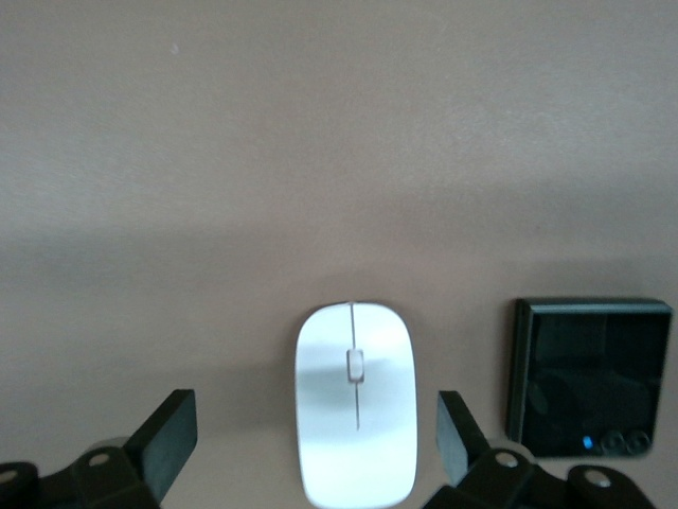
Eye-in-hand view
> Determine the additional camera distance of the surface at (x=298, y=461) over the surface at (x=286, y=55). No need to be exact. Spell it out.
Three centimetres
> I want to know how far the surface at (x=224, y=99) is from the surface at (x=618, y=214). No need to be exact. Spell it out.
Twenty centimetres
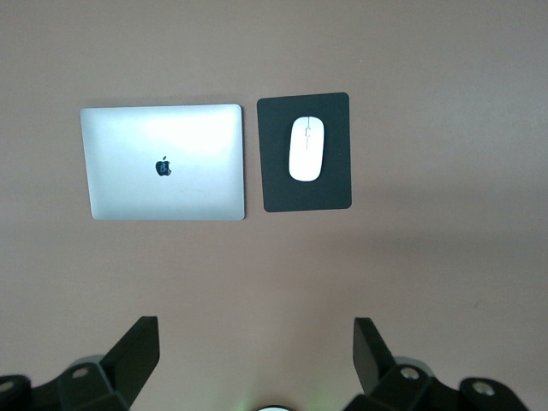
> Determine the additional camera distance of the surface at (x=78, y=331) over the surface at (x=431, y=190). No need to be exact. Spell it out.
Ten centimetres
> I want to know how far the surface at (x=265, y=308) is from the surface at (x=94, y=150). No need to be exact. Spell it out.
Forty-five centimetres
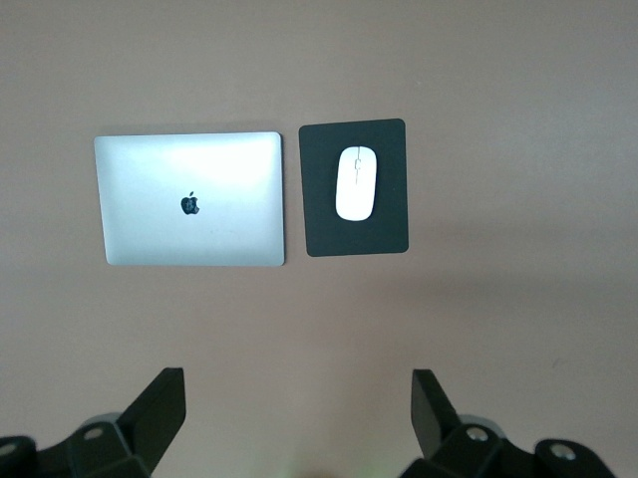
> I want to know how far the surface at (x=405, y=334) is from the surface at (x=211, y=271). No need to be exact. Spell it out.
Thirty-four centimetres
